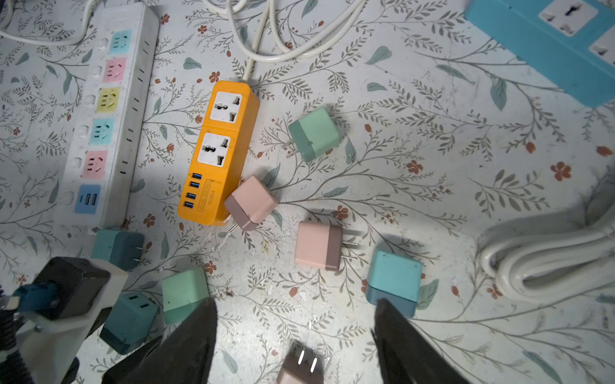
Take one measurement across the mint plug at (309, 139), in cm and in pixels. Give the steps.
Real size ≈ 4.4 cm
Opposite edges: (298, 119), (319, 156)
Size in pixels = √((319 - 298)² + (156 - 119)²) = 43 px
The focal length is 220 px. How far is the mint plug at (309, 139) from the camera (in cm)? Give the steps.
Depth = focal length × real size / size in pixels = 220 × 4.4 / 43 = 22.5 cm
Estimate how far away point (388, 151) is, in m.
0.241
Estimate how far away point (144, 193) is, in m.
0.291
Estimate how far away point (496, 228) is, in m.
0.209
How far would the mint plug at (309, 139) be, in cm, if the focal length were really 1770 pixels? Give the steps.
Depth = focal length × real size / size in pixels = 1770 × 4.4 / 43 = 181.1 cm
